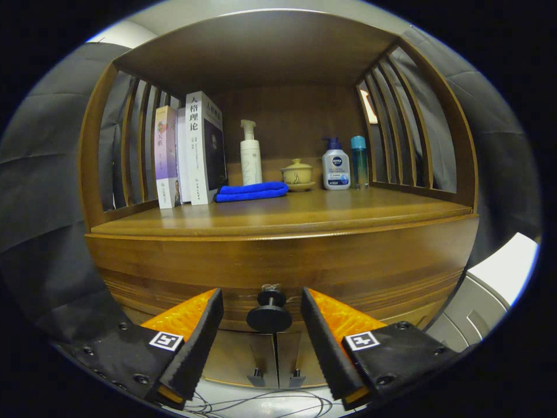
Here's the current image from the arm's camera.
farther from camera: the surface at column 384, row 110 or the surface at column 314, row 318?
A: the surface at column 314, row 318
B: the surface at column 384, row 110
B
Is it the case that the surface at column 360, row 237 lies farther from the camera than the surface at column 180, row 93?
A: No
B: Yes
A
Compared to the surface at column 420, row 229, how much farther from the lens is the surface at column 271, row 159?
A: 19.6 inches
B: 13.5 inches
B
